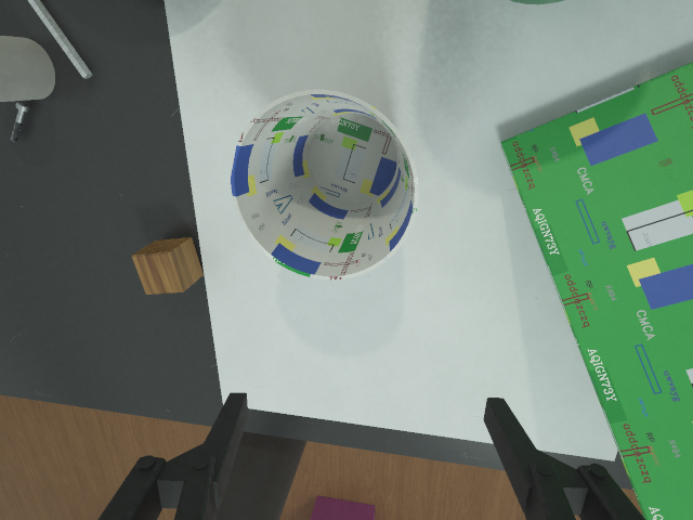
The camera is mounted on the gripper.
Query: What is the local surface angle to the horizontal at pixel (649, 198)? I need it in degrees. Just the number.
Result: 28
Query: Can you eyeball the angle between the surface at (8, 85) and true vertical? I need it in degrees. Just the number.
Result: 0
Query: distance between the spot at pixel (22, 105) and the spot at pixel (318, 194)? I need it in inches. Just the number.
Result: 8
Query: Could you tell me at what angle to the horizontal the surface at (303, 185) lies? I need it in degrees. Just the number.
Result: 79
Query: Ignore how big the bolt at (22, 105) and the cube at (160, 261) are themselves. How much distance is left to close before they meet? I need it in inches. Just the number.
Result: 4
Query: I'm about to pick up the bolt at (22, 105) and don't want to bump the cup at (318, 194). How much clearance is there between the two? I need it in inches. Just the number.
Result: 7
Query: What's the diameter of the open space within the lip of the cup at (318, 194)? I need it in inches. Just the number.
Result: 3
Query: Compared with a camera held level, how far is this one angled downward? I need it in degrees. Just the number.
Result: 64
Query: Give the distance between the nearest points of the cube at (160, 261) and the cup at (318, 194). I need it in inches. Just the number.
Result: 3
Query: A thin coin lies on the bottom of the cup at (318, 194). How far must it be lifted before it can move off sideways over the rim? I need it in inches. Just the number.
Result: 3
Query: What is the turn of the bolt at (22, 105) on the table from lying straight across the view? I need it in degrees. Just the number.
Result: 55
